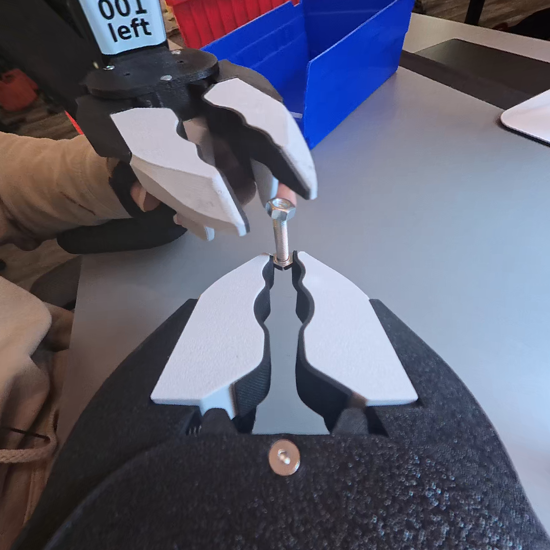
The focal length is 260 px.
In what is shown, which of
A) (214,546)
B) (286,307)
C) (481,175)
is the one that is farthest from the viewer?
(481,175)

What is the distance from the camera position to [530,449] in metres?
0.143

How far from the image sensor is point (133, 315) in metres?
0.258

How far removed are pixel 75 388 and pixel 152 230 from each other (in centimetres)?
16.5

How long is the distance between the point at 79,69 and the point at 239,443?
1329mm

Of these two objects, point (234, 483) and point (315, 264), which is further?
point (315, 264)

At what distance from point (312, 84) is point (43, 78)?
0.942 metres

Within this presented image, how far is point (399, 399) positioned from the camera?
0.062 metres

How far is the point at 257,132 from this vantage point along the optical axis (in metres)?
0.116

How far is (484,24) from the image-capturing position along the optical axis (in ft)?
7.623

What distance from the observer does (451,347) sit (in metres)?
0.182

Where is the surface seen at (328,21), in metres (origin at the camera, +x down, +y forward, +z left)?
(-0.453, 0.465, -0.098)

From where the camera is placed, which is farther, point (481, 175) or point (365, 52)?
point (365, 52)

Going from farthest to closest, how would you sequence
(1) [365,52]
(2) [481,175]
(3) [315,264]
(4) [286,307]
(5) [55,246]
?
1. (5) [55,246]
2. (1) [365,52]
3. (2) [481,175]
4. (4) [286,307]
5. (3) [315,264]

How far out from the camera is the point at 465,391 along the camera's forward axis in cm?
6.4

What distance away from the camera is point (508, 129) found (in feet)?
0.988

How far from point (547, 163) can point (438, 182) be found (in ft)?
0.352

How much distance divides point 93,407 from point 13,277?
2114 mm

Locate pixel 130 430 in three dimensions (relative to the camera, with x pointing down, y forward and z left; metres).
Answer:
(0.034, 0.059, 0.031)

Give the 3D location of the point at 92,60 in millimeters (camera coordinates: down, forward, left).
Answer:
(-808, 1014, 684)

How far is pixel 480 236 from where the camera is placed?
0.228 meters

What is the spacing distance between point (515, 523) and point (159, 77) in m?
0.205
